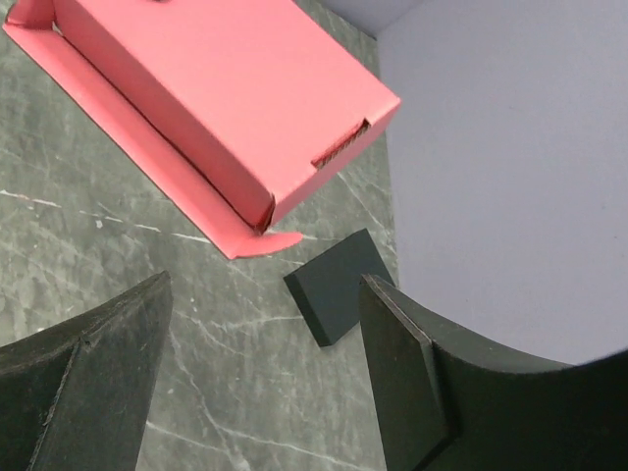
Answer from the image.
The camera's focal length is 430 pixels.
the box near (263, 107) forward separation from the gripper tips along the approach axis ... 56 mm
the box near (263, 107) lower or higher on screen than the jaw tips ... higher
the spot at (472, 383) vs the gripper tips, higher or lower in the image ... lower
